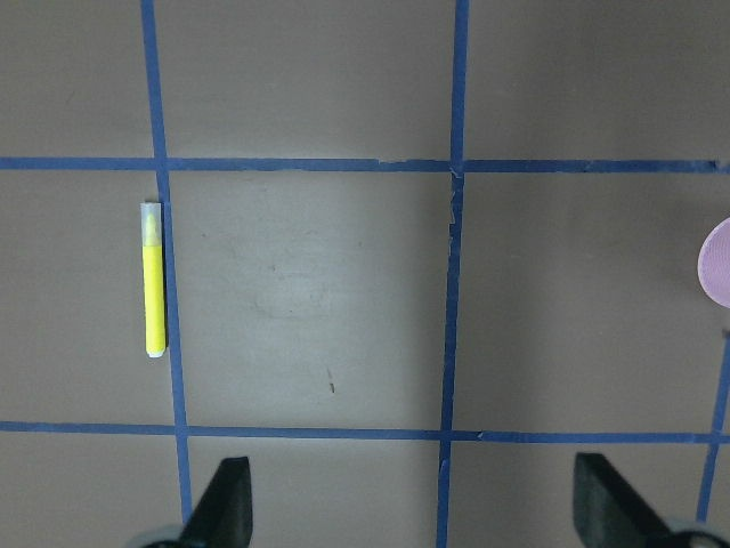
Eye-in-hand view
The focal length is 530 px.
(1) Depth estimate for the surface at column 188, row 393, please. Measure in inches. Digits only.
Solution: 18.8
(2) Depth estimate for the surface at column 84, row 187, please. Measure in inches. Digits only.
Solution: 17.2
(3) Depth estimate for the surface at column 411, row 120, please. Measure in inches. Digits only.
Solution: 16.5
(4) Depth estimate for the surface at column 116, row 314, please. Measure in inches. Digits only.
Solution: 18.2
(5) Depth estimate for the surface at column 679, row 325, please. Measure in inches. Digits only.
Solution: 17.8
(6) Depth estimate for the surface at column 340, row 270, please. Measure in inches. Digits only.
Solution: 17.7
